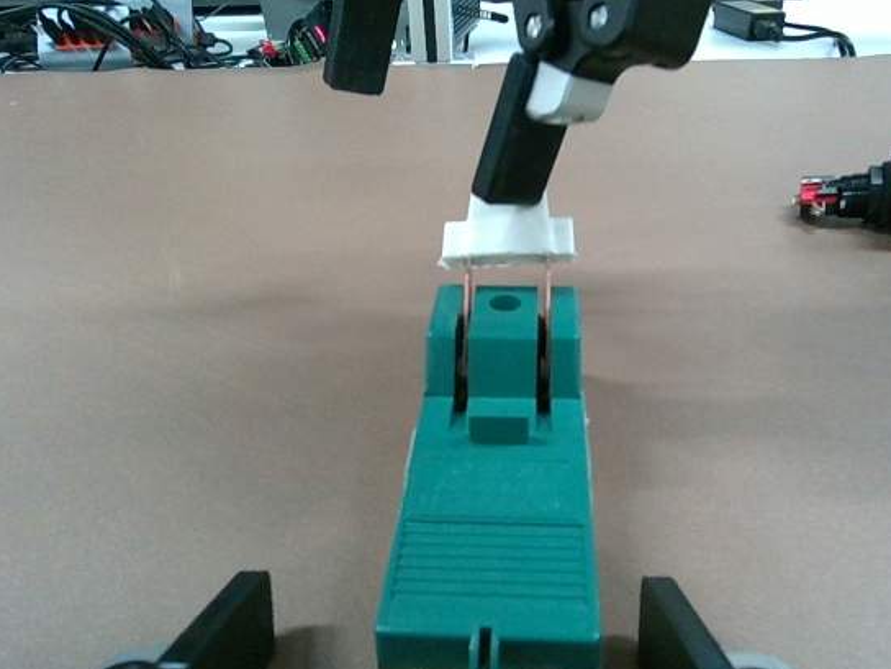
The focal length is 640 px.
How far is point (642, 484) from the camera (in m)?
0.187
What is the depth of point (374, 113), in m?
0.504
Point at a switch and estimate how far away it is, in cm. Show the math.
Location: (497, 515)
Edge pixels: (402, 499), (590, 499)
Apparent span = 590 - 402 = 188 px
Actual span ≈ 4.2 cm
Depth = focal length · actual span / apparent span = 640 · 4.2 / 188 = 14.3 cm
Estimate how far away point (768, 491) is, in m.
0.184
